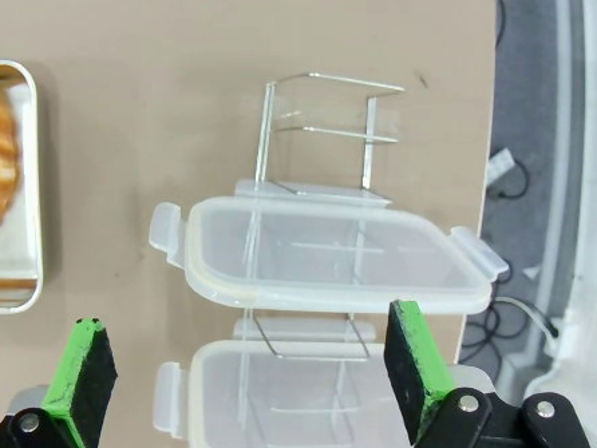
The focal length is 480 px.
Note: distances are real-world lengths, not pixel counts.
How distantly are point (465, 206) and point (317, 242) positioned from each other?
0.19 meters

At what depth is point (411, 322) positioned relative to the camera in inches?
4.82

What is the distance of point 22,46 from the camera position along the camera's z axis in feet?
1.09

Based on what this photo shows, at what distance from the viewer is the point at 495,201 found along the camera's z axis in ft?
4.78

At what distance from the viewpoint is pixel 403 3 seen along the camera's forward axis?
38.9 cm

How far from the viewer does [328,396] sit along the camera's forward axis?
355 mm

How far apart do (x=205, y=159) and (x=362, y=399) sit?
0.22 m

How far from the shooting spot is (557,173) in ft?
4.88

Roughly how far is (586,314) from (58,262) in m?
1.55

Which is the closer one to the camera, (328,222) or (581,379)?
(328,222)

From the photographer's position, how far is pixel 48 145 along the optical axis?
0.35 m

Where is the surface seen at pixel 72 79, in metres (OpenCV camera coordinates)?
(-0.177, -0.114, 0.346)

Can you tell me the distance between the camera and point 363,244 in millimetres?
315

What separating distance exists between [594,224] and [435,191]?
1.27 m

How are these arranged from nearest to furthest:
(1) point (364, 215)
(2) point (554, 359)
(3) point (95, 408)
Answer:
(3) point (95, 408) → (1) point (364, 215) → (2) point (554, 359)

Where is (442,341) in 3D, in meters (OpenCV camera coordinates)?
(0.140, 0.114, 0.453)

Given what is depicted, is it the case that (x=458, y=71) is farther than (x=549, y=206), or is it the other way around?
(x=549, y=206)

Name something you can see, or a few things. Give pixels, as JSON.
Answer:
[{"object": "wire rack", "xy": [320, 106]}]
